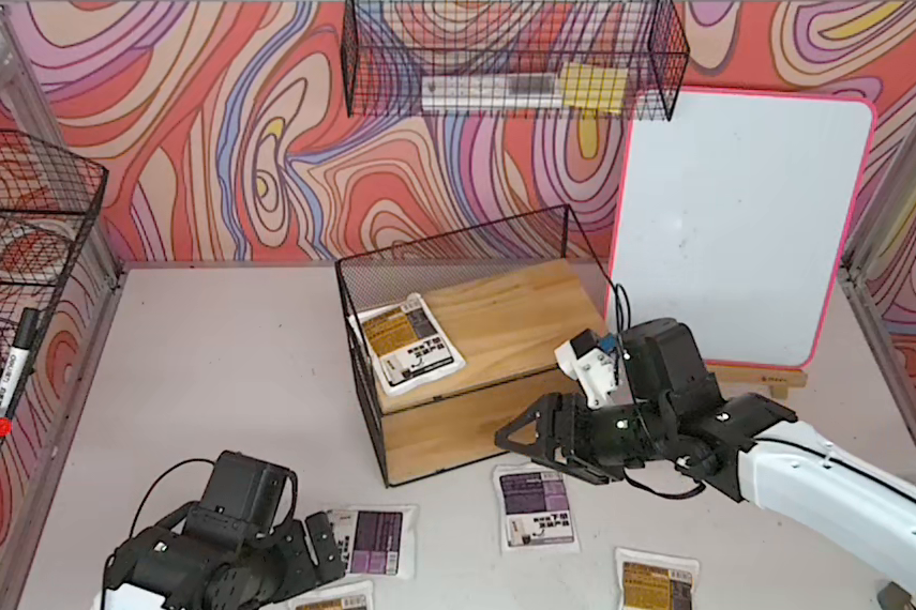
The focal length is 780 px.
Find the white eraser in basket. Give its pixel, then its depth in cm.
(514, 89), 84.1 cm
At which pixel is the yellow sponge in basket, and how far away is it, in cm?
(611, 86), 92.6 cm
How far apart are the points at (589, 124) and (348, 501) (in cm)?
60.7
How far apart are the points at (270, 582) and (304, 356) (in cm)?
32.1
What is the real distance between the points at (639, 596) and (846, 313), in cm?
59.1
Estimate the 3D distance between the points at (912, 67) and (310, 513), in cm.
93.6
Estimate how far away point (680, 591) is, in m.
0.884
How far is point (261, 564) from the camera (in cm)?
67.7
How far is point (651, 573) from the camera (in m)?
0.896
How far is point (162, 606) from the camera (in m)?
0.531
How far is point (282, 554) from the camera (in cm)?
72.9
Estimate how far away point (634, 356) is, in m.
0.691
